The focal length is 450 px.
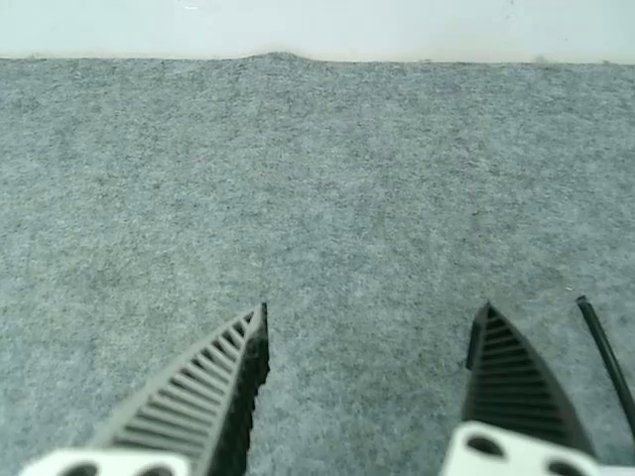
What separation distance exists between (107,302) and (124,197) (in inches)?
2.76

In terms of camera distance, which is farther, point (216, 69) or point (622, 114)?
point (216, 69)

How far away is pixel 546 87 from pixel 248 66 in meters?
0.212

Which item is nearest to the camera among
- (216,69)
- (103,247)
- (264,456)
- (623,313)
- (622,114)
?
(264,456)

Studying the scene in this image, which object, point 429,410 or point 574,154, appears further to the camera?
point 574,154

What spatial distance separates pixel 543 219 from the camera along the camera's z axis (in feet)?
0.808

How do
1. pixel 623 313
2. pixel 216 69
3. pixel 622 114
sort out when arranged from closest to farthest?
pixel 623 313
pixel 622 114
pixel 216 69

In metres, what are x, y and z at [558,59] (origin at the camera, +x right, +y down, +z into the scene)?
(0.175, -0.129, 0.324)

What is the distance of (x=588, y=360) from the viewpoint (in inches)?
7.92

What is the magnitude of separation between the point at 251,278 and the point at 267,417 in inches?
2.78

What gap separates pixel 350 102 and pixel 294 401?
0.665 ft

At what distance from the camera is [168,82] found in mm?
329

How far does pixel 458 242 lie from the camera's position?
24.0 cm

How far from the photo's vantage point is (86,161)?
0.288 m

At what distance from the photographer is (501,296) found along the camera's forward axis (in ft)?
0.727

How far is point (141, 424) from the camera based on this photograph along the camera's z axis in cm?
8.2

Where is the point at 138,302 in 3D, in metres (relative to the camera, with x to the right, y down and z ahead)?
(-0.090, 0.033, 0.229)

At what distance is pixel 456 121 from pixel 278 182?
0.125m

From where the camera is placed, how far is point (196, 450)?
0.077 metres

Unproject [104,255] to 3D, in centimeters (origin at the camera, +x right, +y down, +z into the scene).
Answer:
(-11.5, 0.9, 24.6)

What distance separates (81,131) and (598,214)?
0.324 metres

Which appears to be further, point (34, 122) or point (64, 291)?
point (34, 122)

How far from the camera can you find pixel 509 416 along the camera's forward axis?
0.082 m
